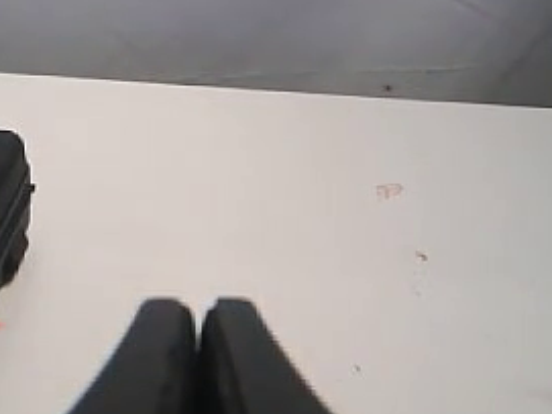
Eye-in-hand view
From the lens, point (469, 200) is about 58 cm away.
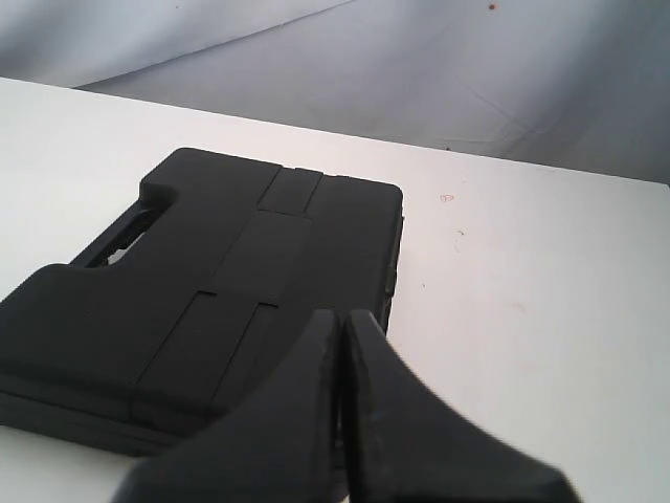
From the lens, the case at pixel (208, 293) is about 30 cm away.
